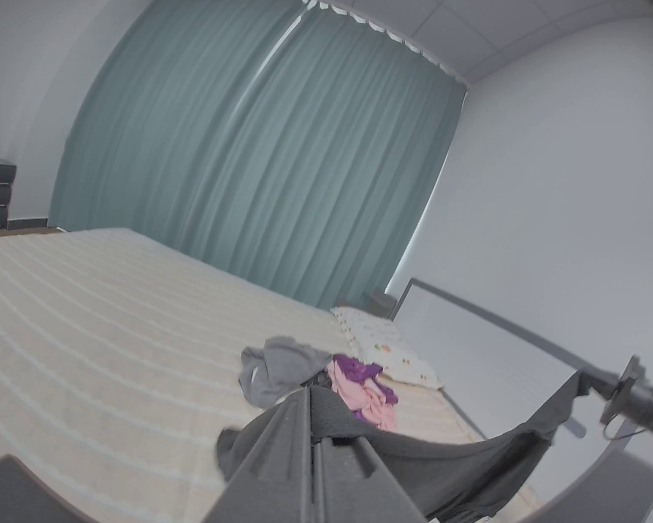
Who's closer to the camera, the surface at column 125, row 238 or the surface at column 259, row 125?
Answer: The surface at column 125, row 238.
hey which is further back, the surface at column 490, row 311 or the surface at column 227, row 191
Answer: The surface at column 227, row 191.
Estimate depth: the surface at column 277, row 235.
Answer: 1.62 meters.
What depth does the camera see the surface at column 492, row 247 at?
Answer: 1.01 meters.
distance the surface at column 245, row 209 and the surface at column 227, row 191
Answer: 0.20 meters.
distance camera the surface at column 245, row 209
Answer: 1.54 meters.
